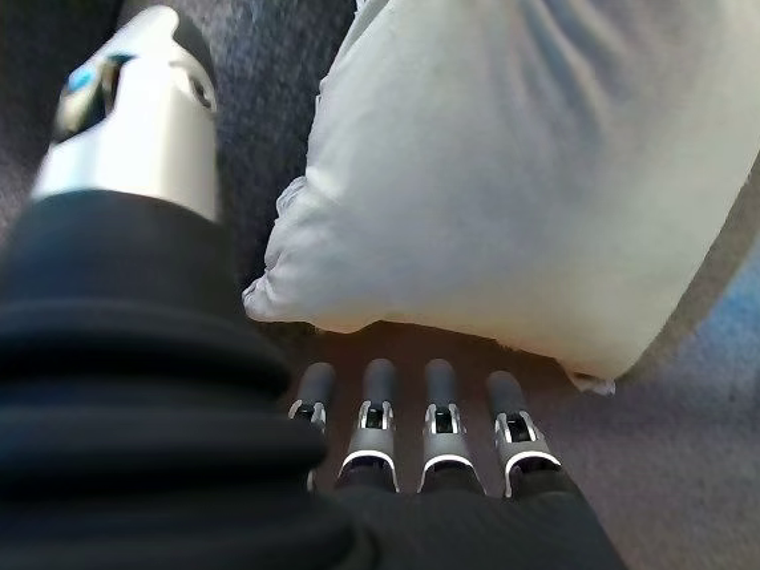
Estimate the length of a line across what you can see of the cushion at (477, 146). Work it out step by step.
True size ≈ 31.2 cm
Edge pixels: (316, 112), (734, 201)
Size in the image = √((734 - 316)² + (201 - 112)²) = 427 px
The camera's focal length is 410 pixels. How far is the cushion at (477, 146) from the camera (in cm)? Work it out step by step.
Depth = focal length · true size / size in the image = 410 · 31.2 / 427 = 30.0 cm
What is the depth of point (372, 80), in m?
0.260
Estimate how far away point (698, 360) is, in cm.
39.4
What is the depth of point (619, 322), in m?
0.330
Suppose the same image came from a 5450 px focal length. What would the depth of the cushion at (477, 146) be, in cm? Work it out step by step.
Depth = focal length · true size / size in the image = 5450 · 31.2 / 427 = 398.2 cm
